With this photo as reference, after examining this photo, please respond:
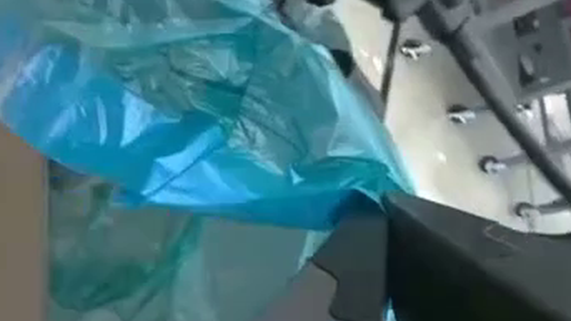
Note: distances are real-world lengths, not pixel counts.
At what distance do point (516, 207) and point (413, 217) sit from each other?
399.8 cm

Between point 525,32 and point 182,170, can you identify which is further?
point 525,32

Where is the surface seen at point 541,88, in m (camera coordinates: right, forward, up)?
(1.572, 3.155, 0.435)

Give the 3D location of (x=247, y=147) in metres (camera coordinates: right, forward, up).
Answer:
(-0.007, 0.103, 0.003)

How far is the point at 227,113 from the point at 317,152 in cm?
1.9

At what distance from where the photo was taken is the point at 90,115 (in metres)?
0.105

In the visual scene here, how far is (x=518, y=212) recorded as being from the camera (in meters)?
3.714

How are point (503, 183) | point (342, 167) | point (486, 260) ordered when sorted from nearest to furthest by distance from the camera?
point (486, 260), point (342, 167), point (503, 183)

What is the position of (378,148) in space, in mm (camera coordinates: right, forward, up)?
(18, 105, 2)

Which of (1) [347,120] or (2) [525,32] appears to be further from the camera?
(2) [525,32]

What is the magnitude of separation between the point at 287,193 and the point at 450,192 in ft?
9.868

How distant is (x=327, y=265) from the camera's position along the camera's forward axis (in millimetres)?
69

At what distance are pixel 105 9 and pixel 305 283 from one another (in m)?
0.072

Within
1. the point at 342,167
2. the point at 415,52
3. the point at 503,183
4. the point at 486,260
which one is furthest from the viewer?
the point at 503,183

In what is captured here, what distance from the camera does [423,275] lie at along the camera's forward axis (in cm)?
7.5

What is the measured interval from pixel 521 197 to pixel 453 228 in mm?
4133

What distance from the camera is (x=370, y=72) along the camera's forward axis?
2.673 meters

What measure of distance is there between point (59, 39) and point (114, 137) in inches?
0.87

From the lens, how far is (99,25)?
0.106 metres

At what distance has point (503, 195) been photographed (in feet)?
11.894

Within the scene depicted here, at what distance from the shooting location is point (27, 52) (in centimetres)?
10.7

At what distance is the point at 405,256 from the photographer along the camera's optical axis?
0.082 m

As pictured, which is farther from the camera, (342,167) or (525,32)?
(525,32)
